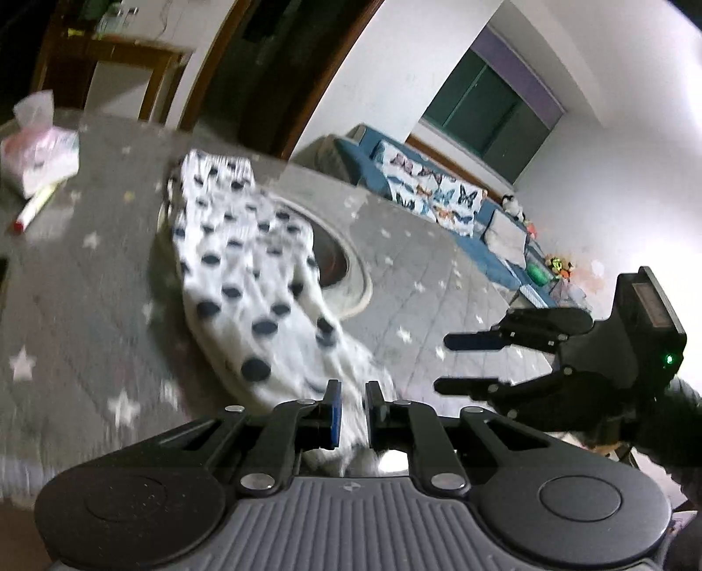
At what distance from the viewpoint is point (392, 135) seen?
227.7 cm

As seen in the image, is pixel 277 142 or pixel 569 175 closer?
pixel 277 142

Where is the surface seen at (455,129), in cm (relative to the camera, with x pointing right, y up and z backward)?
(108.0, 188.7, -297.8)

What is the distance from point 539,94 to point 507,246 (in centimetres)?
197.1

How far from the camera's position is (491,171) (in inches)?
124.24

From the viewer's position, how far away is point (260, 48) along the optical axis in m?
2.651

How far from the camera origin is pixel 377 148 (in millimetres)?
2149

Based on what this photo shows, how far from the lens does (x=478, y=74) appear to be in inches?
99.64

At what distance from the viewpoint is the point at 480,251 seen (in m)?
2.543

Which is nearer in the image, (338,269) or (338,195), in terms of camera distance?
(338,269)

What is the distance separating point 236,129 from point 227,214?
315.1 centimetres

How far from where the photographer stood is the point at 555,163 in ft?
9.925

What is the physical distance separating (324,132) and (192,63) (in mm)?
1108

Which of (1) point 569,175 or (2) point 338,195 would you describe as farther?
(1) point 569,175

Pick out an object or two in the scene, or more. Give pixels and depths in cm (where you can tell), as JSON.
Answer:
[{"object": "blue sofa", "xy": [474, 252]}, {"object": "trousers", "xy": [263, 316], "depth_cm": 26.2}]

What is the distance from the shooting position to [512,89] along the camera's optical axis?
2.649 metres

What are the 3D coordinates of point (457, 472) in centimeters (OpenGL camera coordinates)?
(2.3, -3.6, -6.2)

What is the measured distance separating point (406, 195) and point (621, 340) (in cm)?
216.8
